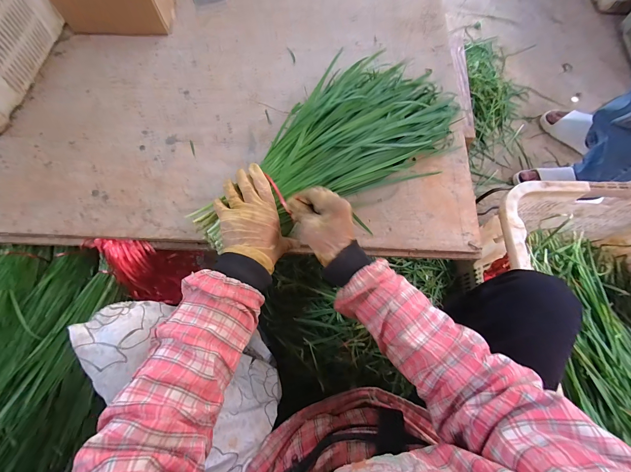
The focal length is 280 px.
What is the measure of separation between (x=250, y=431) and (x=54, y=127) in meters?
0.680

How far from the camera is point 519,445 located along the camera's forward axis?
0.225 meters

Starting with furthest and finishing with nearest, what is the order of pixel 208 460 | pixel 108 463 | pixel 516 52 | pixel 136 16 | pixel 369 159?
pixel 516 52 > pixel 136 16 > pixel 369 159 > pixel 208 460 > pixel 108 463

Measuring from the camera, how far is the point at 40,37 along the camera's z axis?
0.600m

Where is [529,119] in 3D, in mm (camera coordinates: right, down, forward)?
(784, -427, 1031)

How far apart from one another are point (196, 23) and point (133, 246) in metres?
0.564

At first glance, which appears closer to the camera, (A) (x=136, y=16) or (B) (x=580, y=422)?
(B) (x=580, y=422)

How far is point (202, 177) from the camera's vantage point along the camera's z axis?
1.720 feet

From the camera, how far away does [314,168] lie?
0.425m

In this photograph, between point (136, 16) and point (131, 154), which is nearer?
point (131, 154)

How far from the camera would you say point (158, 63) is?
24.84 inches

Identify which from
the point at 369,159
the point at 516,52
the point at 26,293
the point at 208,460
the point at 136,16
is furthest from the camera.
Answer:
the point at 516,52

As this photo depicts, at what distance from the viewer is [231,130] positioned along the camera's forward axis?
0.559m

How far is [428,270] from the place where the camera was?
2.441ft

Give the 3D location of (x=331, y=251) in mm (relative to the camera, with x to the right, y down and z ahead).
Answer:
(19, 19, 342)

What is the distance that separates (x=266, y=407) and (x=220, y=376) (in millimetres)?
165

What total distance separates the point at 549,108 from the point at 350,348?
116.3cm

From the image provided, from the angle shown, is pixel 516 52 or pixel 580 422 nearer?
pixel 580 422

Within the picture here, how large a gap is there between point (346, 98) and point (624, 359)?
75.9 cm

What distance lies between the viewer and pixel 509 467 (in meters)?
0.221

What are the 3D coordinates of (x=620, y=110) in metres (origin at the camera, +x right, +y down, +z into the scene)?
(0.896, -0.370, 0.826)

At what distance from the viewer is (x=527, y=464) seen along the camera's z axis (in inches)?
8.25

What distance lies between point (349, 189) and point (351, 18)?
1.606 feet
